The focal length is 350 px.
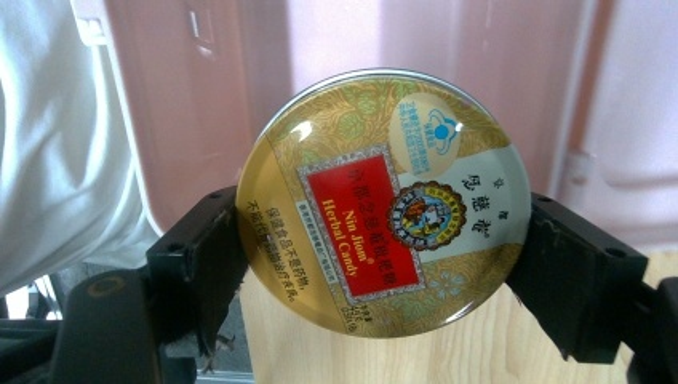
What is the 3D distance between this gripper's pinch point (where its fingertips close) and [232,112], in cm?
16.2

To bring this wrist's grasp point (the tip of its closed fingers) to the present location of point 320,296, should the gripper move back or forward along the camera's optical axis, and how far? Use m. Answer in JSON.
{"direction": "back", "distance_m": 0.022}

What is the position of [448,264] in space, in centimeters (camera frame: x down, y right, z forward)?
(1.8, 2.7, 8.5)

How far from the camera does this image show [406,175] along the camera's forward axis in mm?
78

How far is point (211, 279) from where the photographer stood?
0.242ft

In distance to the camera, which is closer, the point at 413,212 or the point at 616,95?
the point at 413,212

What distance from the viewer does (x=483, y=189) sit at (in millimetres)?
79

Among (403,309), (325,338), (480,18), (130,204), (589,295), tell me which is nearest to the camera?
(589,295)

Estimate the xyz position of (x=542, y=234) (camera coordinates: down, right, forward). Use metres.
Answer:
(0.010, 0.048, 0.081)

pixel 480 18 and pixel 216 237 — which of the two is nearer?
pixel 216 237

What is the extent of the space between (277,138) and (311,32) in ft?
0.576

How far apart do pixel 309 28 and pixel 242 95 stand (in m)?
0.064

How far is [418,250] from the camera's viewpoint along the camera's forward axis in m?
0.084

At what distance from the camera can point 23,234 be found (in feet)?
0.833

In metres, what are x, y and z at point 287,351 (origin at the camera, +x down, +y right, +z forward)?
(0.153, -0.049, 0.333)

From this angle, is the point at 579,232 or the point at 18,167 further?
the point at 18,167

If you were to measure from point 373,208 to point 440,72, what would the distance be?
18.2cm

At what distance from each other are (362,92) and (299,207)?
0.030 meters

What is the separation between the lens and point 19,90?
0.218 meters

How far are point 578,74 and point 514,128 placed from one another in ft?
0.164

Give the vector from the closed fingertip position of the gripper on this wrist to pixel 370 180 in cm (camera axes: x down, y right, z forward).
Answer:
(-0.9, -0.2, -3.4)

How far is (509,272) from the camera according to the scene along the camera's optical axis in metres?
0.087

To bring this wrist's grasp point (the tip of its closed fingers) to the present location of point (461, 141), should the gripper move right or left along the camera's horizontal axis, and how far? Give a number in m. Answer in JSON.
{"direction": "right", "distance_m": 0.018}

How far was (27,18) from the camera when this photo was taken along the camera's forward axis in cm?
21.1

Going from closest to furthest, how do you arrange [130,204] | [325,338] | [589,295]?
[589,295]
[130,204]
[325,338]

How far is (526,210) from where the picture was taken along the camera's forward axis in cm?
8.1
